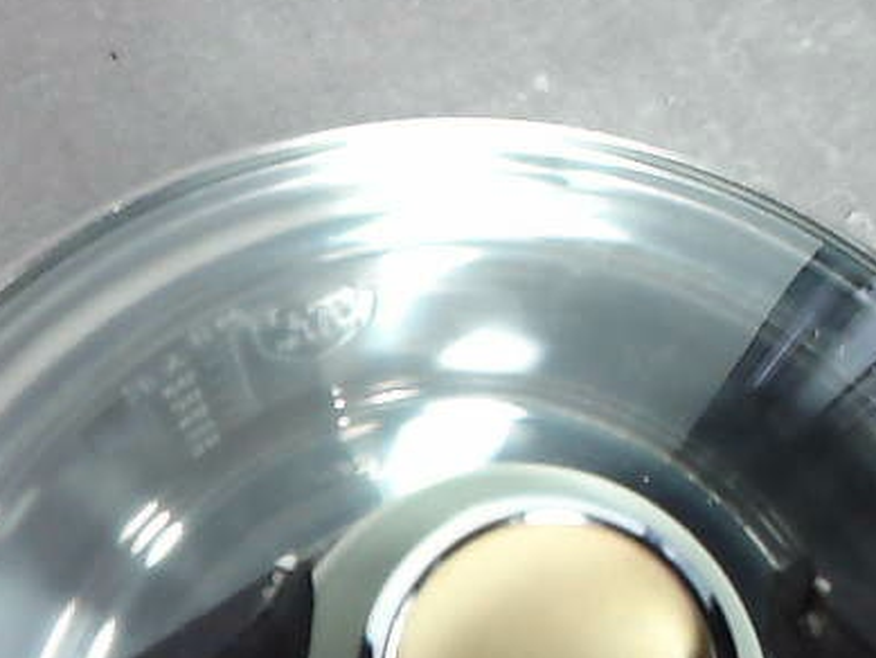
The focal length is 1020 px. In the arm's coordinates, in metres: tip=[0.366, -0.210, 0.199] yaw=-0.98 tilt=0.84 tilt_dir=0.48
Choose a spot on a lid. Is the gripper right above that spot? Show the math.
Lid: at (329, 325)
Where the gripper would land: (543, 588)
Error right in the picture ≈ -0.040 m
Error up in the picture ≈ 0.080 m
Picture right, in the arm's axes = (cos(yaw), sin(yaw)) = (cos(-0.98), sin(-0.98)) = (0.557, -0.830)
Picture up, in the arm's axes = (-sin(yaw), cos(yaw)) = (0.830, 0.557)
Move = error right * picture right + error up * picture up = -0.040 * (0.557, -0.830) + 0.080 * (0.830, 0.557) = (0.044, 0.078) m
Target = tip + move = (0.366, -0.210) + (0.044, 0.078) = (0.410, -0.132) m
Length of the move = sqrt(0.044^2 + 0.078^2) = 0.090 m
Lined up (within 0.02 m)? 0.090 >= 0.02, so no
